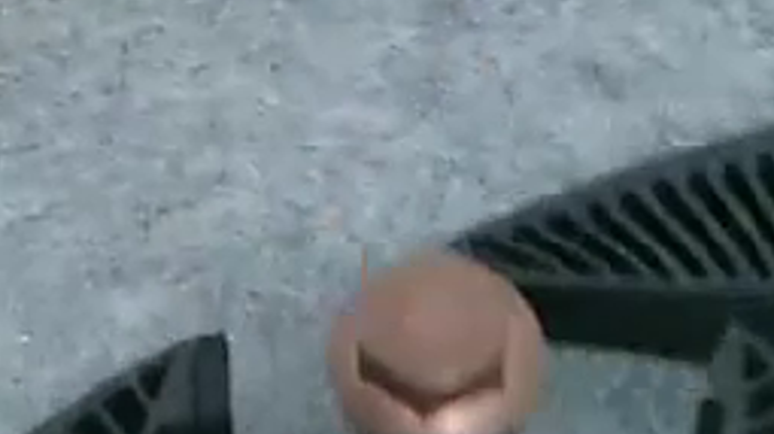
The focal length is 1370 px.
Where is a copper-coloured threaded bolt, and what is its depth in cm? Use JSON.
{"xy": [435, 350], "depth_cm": 12.4}
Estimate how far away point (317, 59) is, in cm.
34.9
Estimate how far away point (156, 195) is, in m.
0.313
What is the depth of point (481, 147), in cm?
33.5
